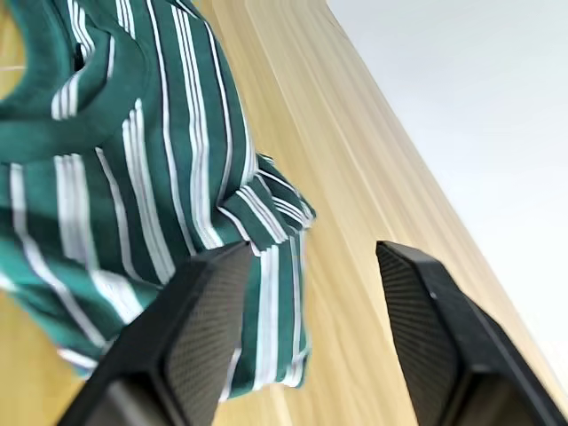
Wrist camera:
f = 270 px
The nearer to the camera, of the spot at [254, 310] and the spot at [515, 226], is the spot at [254, 310].
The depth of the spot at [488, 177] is twenty-three inches.
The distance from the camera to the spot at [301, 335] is eight inches.
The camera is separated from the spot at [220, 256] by three inches.
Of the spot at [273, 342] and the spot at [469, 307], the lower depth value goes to the spot at [469, 307].
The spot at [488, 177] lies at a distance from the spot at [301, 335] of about twenty-four inches.
